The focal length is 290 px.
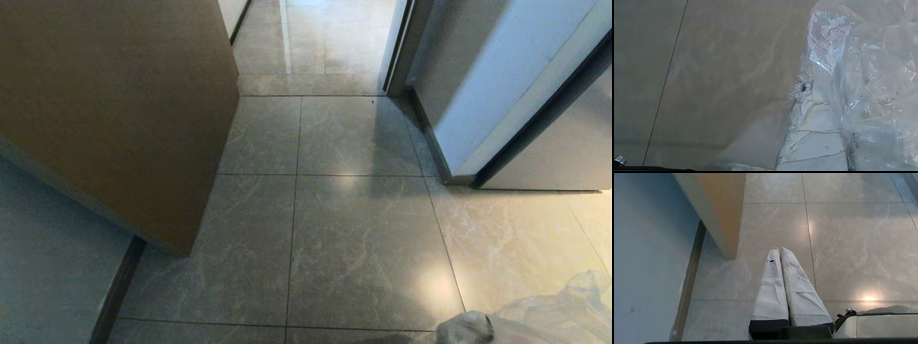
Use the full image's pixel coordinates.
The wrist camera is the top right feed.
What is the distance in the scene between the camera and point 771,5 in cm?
87.9

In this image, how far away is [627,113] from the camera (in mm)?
838

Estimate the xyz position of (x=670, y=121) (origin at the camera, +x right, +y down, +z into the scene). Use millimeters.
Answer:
(-244, 92, 806)

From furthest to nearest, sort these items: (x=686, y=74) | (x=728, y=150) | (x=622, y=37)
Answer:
1. (x=622, y=37)
2. (x=686, y=74)
3. (x=728, y=150)

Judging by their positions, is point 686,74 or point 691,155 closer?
point 691,155

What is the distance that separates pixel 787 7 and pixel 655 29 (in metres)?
0.402

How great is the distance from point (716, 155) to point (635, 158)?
0.206 metres

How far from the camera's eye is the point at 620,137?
2.679 ft

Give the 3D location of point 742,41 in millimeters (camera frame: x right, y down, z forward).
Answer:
(-66, -128, 852)

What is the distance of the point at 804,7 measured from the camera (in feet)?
2.803

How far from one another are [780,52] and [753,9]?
0.576ft

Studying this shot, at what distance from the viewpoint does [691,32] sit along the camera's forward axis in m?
0.896

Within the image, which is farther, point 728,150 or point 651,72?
point 651,72

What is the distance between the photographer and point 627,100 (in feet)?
2.797

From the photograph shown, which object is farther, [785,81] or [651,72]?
[651,72]

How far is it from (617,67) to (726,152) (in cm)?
42.4

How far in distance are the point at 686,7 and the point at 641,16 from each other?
5.61 inches

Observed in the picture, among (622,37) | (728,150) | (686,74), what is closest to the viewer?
(728,150)

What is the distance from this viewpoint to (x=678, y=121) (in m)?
0.801

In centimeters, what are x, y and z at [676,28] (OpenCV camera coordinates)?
(-26.5, -17.3, 91.2)

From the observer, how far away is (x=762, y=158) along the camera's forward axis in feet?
2.371

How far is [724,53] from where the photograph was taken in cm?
84.9

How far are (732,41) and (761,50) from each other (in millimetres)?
92
